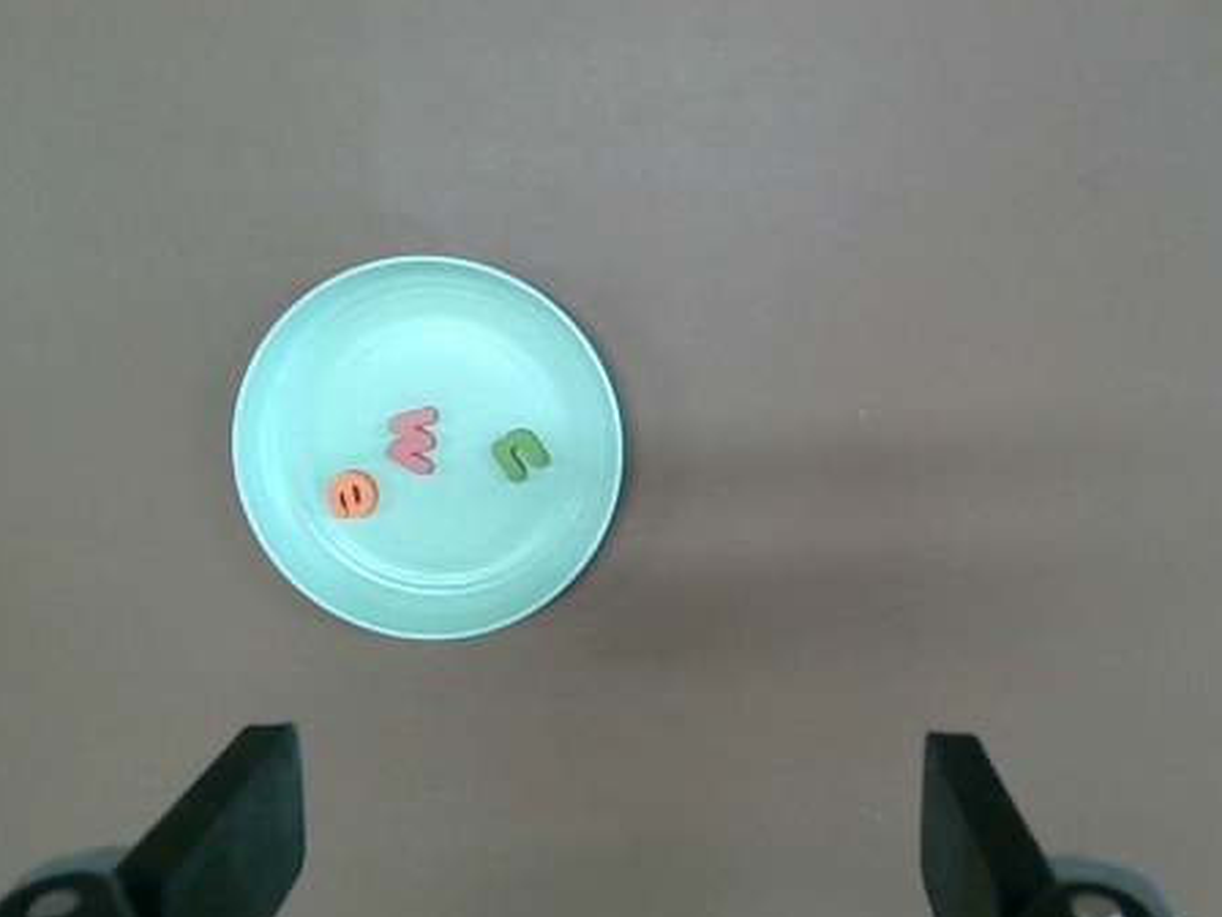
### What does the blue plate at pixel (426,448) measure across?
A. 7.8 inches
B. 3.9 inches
A

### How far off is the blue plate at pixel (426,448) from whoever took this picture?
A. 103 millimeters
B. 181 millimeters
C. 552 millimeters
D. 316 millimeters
C

